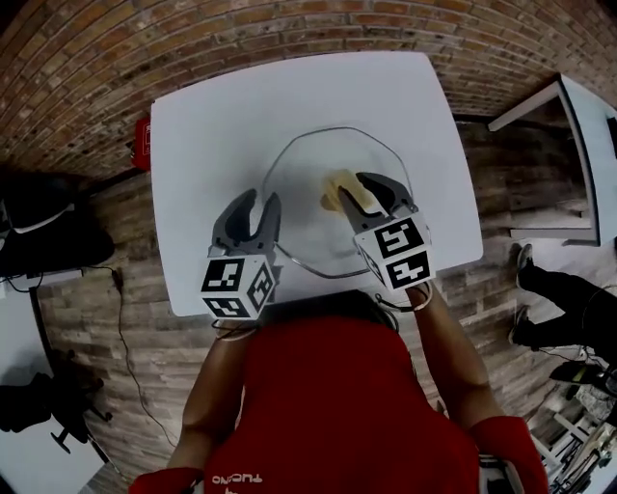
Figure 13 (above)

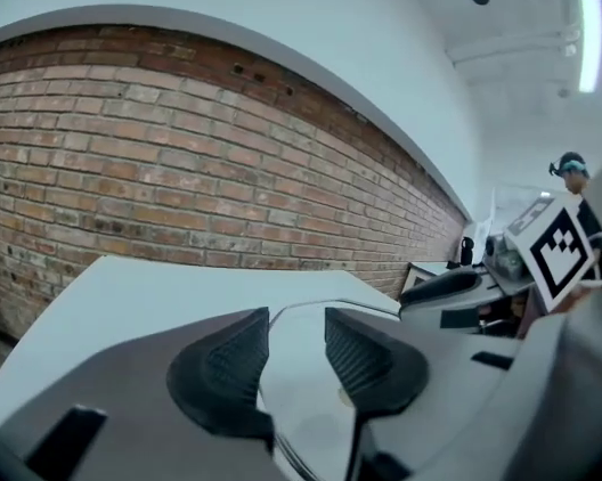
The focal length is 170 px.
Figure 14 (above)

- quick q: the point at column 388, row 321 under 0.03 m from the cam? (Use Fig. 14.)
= No.
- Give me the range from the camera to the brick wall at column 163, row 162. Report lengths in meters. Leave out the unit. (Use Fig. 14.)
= 0.403
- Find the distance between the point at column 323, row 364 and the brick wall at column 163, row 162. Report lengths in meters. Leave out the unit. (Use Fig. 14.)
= 0.639
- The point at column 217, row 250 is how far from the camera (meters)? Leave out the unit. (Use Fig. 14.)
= 0.556
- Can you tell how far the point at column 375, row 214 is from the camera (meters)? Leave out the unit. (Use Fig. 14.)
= 0.908
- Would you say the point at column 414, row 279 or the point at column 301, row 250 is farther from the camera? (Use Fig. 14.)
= point at column 414, row 279
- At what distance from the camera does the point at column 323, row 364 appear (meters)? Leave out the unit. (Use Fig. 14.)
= 0.252
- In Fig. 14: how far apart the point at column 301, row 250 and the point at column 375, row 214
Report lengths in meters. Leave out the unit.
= 0.485
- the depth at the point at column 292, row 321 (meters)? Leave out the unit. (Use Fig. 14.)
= 0.338
